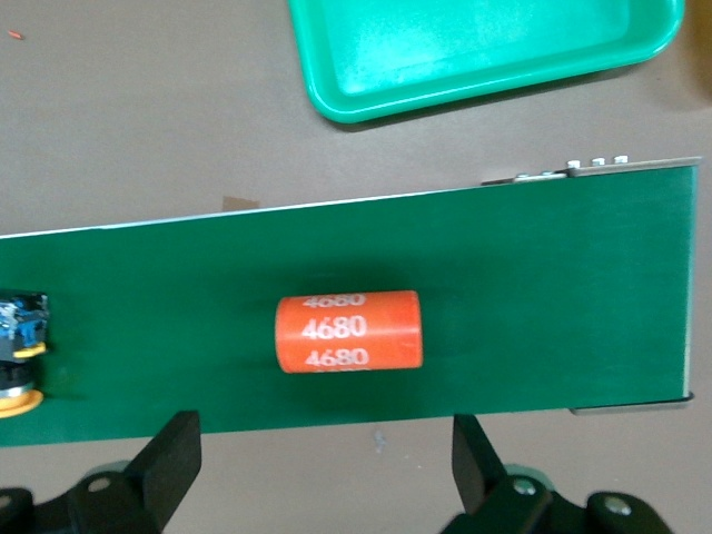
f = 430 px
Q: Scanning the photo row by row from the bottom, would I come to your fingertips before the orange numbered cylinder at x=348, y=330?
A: yes
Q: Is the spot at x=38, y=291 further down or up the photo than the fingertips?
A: up
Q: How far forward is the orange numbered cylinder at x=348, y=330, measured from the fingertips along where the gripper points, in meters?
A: 0.03
